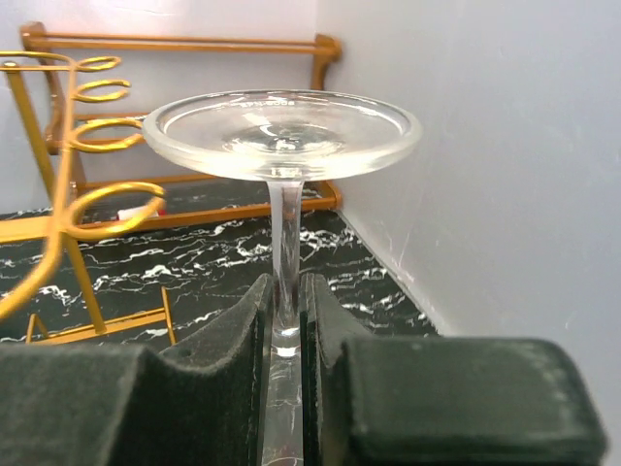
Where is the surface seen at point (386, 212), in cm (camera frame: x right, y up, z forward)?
(12.7, 4.1, 64.5)

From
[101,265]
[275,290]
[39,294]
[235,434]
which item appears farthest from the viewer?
[101,265]

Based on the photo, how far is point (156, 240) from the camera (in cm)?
65.5

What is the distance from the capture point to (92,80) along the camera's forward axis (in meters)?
0.666

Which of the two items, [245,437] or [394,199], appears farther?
[394,199]

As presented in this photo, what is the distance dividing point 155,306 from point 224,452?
51.5cm

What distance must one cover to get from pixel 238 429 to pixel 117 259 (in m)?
0.621

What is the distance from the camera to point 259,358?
0.087 meters

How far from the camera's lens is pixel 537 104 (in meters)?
0.378

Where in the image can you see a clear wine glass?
(281, 131)

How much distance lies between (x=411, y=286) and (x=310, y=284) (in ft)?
1.626

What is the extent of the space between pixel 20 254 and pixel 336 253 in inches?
20.09

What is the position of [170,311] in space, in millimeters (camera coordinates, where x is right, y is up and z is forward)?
(-195, -103, 528)

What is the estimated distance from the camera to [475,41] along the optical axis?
0.432 meters

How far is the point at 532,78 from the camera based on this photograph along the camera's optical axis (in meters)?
0.379

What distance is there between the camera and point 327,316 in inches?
3.76

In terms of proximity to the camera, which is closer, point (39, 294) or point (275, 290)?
point (275, 290)

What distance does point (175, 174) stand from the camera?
80.5cm
